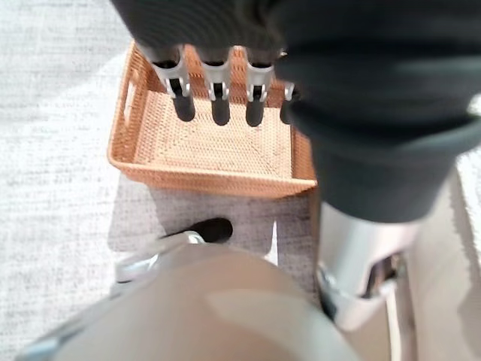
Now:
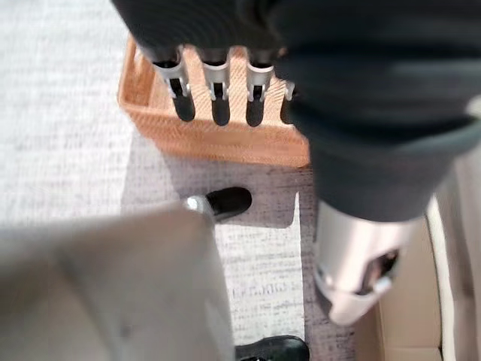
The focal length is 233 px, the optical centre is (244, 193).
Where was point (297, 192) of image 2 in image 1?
[274, 222]
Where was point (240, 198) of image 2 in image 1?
[221, 228]
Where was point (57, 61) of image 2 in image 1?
[48, 99]
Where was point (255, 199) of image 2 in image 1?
[236, 229]
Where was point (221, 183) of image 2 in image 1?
[204, 215]
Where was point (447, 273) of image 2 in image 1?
[395, 311]
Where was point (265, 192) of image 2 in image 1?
[245, 222]
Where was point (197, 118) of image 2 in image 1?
[177, 170]
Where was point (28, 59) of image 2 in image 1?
[20, 97]
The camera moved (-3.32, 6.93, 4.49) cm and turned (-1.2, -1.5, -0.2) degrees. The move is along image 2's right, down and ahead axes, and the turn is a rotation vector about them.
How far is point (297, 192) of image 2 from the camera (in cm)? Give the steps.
Match in image 1: (274, 222)
Lens distortion: small
Without the rotation = (274, 222) rotated by (1.2, 1.5, 0.2) degrees = (280, 217)
Parallax in y = 217 - 192 = 25 px
Pixels from centre = 217 - 193 = 24 px
Depth = (focal length * move down - pixels from centre * move ahead) / parallax = (233 * 6.93 - 24 * 4.49) / 25 = (1614.69 - 107.76) / 25 = 1506.93 / 25 = 60.3 cm
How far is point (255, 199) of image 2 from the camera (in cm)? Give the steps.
Match in image 1: (236, 229)
Lens distortion: small
Without the rotation = (236, 229) rotated by (1.2, 1.5, 0.2) degrees = (242, 224)
Parallax in y = 224 - 199 = 25 px
Pixels from centre = 224 - 193 = 31 px
Depth = (focal length * move down - pixels from centre * move ahead) / parallax = (233 * 6.93 - 31 * 4.49) / 25 = (1614.69 - 139.19) / 25 = 1475.5 / 25 = 59.0 cm
